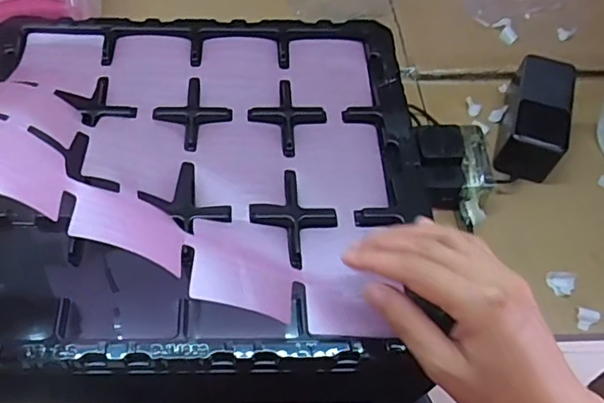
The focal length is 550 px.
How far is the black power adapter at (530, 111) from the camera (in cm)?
57.3
